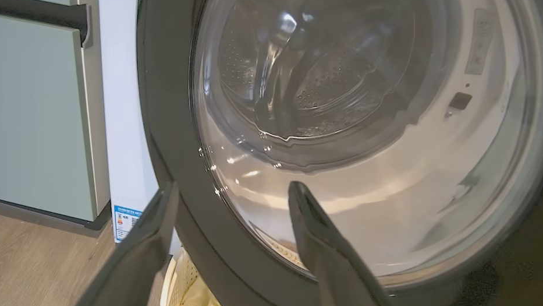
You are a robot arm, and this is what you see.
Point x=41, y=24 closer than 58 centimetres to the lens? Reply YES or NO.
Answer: YES.
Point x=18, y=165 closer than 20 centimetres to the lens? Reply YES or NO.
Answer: NO.
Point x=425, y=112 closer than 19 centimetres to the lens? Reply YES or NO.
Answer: NO.
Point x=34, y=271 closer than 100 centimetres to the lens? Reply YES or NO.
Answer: YES.
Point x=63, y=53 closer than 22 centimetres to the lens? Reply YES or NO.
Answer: NO.
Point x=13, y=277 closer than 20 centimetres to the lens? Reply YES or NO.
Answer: NO.
